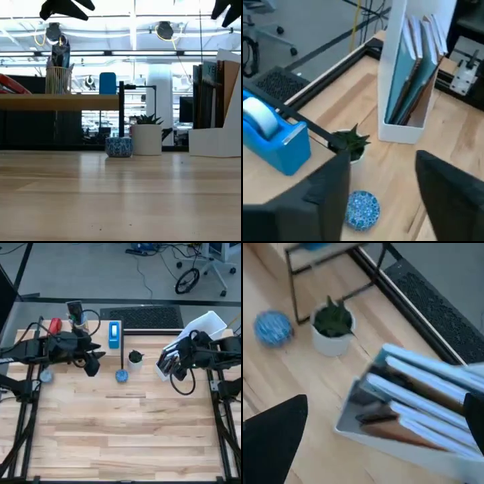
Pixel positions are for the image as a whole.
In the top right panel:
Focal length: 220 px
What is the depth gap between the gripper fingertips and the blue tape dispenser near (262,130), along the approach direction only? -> ~5.4 in
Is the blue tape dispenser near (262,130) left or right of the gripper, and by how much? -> left 5.2 in
